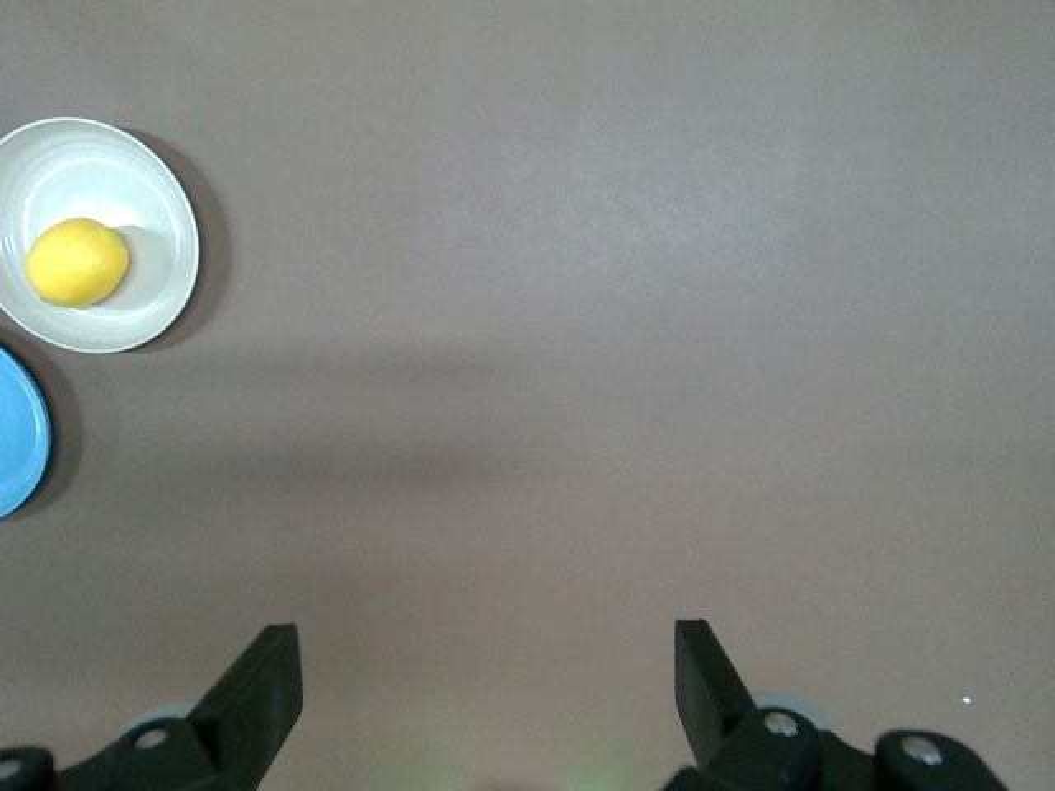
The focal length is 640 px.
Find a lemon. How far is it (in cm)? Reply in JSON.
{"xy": [78, 259], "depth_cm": 51.1}
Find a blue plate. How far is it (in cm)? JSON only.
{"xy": [23, 411], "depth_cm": 58.0}
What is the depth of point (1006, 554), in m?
0.622
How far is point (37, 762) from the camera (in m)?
0.097
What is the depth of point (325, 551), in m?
0.623
